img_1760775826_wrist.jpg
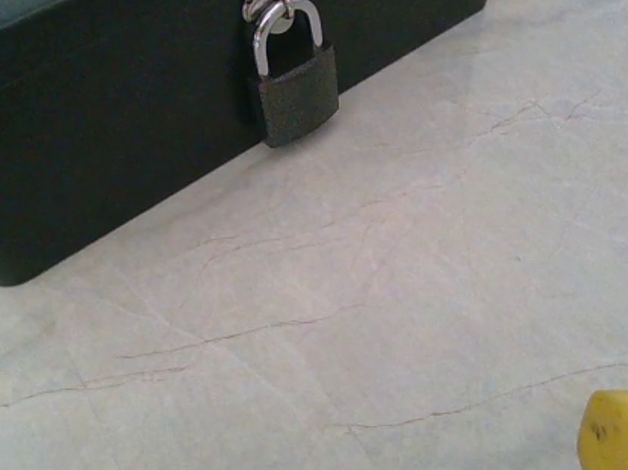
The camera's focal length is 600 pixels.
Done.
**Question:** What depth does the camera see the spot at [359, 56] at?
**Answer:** It's roughly 0.228 m from the lens.

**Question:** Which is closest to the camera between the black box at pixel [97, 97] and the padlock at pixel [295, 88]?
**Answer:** The black box is the nearer one.

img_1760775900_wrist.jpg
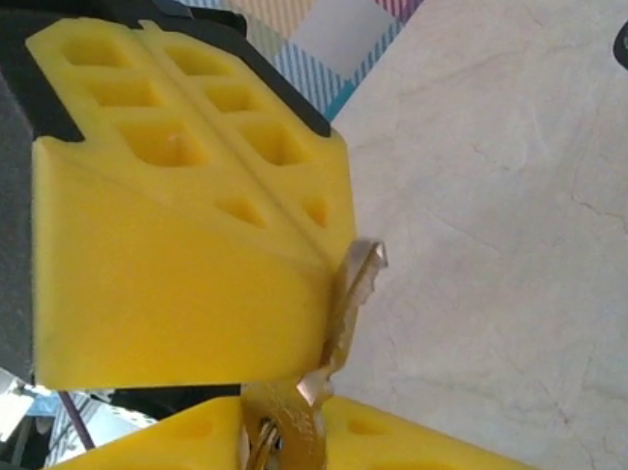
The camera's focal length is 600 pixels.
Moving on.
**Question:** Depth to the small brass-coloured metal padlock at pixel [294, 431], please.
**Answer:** 0.082 m.

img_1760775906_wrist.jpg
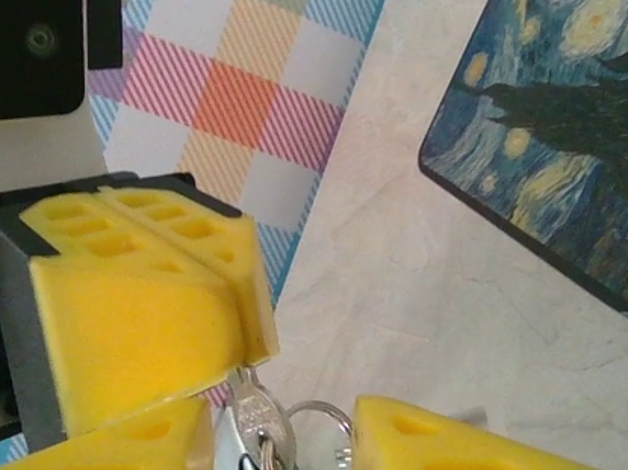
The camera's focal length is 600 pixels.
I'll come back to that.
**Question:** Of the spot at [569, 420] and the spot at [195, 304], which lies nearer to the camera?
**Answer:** Pretty sure it's the spot at [195, 304].

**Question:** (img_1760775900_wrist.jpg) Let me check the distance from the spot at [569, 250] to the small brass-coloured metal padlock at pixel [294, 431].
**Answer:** 0.277 m or so.

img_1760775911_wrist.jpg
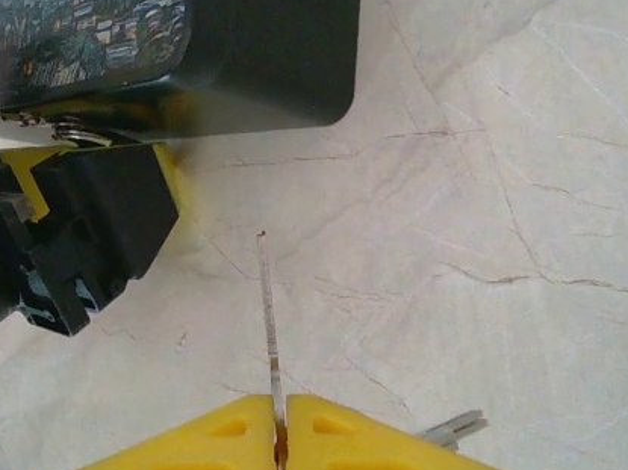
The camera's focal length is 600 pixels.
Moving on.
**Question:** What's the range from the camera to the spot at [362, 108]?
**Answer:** About 0.228 m.

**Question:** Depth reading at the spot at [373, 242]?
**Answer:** The camera is 0.223 m from the spot at [373, 242].

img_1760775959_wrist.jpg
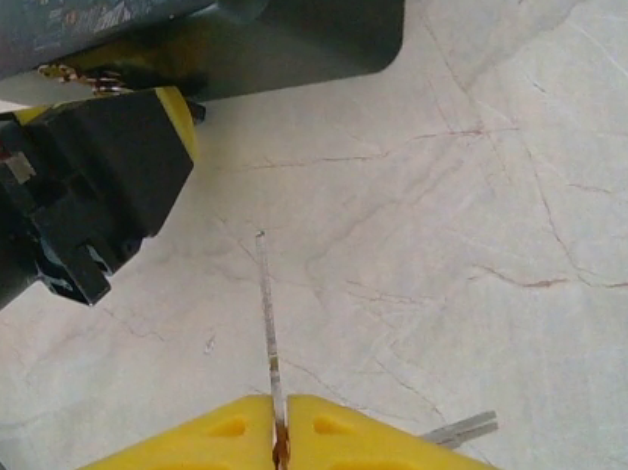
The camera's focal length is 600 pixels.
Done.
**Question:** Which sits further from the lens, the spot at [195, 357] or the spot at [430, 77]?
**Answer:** The spot at [195, 357] lies farther out.

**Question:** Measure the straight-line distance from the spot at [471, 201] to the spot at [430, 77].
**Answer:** Straight line: 0.048 m.

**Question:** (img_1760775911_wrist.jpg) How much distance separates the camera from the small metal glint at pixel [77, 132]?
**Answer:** I'd say 0.249 m.

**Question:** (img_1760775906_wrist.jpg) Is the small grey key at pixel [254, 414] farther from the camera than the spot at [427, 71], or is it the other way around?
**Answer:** The spot at [427, 71], it's more distant.

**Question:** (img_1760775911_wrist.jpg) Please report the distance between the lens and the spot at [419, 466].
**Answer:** Approximately 0.071 m.

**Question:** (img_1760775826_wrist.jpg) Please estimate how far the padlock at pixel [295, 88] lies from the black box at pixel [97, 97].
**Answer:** Around 0.066 m.

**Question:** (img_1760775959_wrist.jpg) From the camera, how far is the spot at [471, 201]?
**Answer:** The camera is 0.203 m from the spot at [471, 201].

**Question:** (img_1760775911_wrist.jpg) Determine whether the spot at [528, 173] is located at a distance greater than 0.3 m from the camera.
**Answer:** no

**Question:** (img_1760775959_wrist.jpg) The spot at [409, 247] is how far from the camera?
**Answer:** That's 0.218 m.

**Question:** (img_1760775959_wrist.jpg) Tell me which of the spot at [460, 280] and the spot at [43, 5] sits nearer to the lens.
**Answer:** the spot at [460, 280]

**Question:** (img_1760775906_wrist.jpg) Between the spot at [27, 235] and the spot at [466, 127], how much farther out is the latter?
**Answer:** by 0.178 m

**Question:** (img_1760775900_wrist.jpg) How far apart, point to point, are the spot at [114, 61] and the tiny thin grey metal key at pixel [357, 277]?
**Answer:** 0.052 m or so.

